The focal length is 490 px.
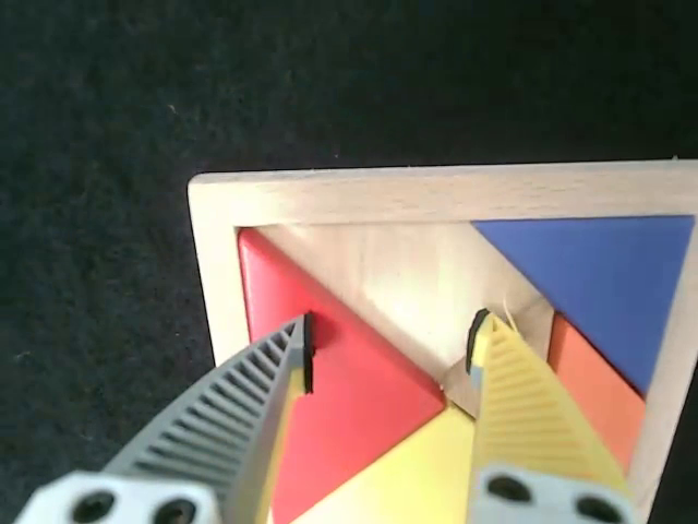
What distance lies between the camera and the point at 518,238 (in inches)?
4.63

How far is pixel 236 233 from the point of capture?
0.118 metres

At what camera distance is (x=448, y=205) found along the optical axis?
0.378 ft

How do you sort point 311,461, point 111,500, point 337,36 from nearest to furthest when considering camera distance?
1. point 111,500
2. point 337,36
3. point 311,461

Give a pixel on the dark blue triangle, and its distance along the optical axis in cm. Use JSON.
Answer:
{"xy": [600, 274], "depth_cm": 12.0}

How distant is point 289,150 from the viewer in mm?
110

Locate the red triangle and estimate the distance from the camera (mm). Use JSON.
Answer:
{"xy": [360, 405], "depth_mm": 135}

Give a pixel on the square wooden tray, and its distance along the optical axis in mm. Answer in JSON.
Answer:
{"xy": [436, 195], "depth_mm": 114}

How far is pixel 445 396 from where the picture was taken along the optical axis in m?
0.135

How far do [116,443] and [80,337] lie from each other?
37 mm

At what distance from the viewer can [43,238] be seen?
0.384 feet

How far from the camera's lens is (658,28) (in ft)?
0.332

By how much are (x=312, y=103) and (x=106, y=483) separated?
0.259 feet

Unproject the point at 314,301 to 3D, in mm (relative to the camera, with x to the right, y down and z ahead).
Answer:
(-6, 11, 124)

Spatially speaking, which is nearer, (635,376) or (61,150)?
(61,150)

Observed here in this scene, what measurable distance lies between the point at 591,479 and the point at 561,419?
0.014 m

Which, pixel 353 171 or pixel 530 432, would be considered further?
pixel 353 171

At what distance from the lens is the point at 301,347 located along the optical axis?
4.34 inches

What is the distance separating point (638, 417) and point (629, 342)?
0.026m

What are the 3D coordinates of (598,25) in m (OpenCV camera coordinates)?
(0.053, -0.047, 0.101)
